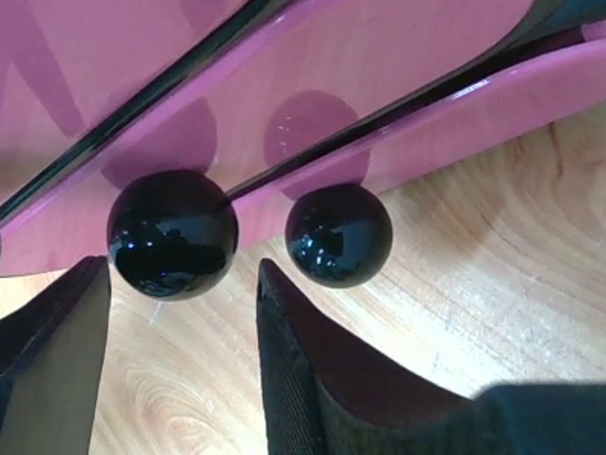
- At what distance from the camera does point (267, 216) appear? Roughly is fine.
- 0.20 m
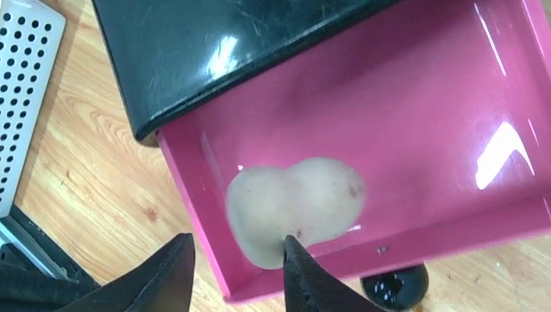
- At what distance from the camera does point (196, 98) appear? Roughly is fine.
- 0.19 m
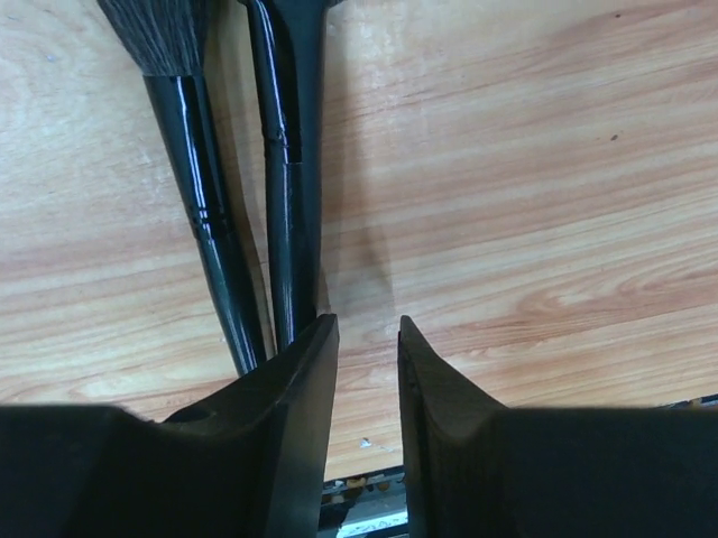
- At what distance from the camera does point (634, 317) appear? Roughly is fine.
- 0.18 m
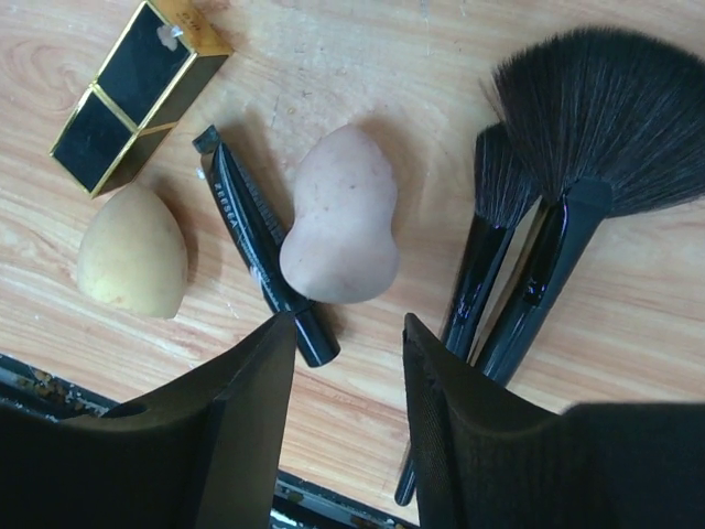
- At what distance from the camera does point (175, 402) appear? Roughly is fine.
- 0.08 m
